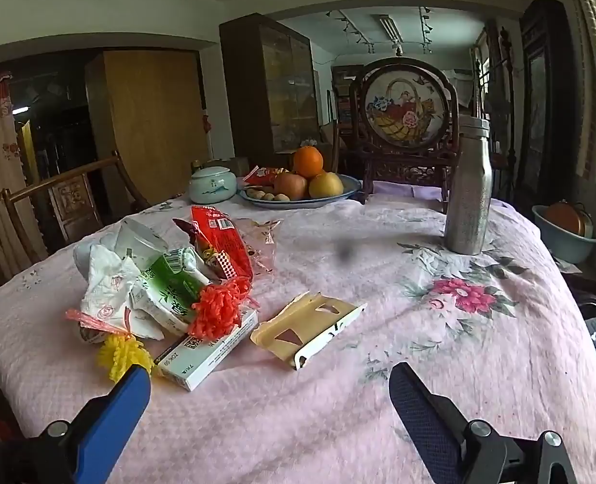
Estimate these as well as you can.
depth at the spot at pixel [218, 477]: 13 cm
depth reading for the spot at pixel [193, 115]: 264 cm
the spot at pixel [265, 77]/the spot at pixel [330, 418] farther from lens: The spot at pixel [265, 77]
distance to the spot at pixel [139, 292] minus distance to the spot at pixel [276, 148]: -264 cm
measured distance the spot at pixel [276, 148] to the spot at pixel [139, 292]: 282 cm
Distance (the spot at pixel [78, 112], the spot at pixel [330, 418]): 454 cm
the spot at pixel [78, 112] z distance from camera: 298 cm
